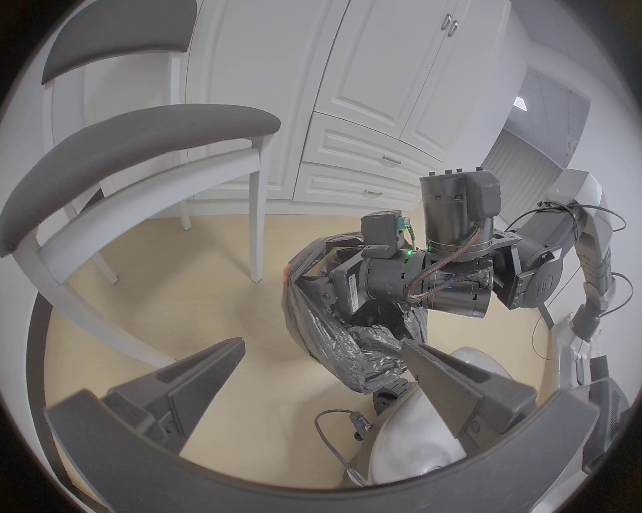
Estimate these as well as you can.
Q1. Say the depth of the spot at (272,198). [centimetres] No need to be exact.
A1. ~69 centimetres

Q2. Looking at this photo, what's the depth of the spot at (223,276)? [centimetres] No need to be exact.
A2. ~49 centimetres

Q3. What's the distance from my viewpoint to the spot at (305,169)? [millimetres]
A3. ~629 millimetres

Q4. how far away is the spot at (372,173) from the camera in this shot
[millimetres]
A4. ~721 millimetres

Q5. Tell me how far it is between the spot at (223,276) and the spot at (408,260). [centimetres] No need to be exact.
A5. ~52 centimetres

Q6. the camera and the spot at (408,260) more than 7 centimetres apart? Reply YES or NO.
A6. YES

